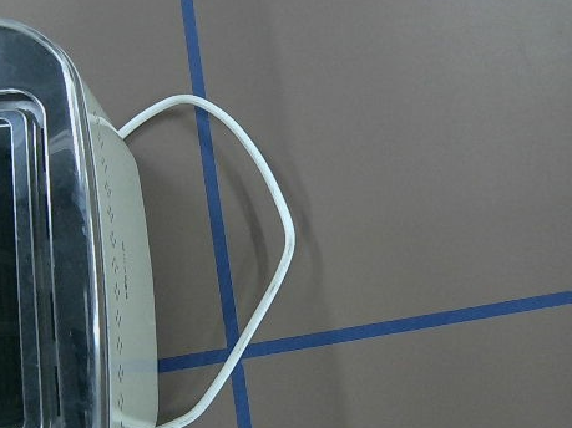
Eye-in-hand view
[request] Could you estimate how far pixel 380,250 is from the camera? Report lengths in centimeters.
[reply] The range from the camera to pixel 380,250 is 45.5 cm.
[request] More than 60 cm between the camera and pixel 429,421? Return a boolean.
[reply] false
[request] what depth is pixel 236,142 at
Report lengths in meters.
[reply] From the lens, pixel 236,142 is about 0.464 m away.
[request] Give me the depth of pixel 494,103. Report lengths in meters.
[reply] Looking through the camera, pixel 494,103 is about 0.484 m away.
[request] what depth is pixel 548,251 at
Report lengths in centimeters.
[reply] In this image, the depth of pixel 548,251 is roughly 46.3 cm.
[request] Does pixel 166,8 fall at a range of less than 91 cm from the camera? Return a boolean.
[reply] true
